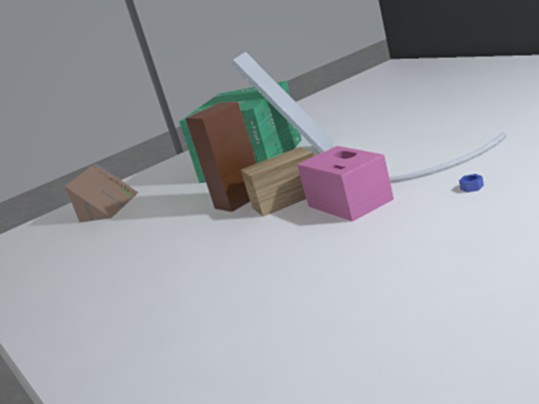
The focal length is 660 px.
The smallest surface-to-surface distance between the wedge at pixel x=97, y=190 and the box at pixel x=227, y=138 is 0.15m.
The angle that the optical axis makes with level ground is 21 deg.
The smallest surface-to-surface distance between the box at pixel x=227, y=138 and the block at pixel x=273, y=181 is 0.02m.
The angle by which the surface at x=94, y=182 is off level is 47 deg.
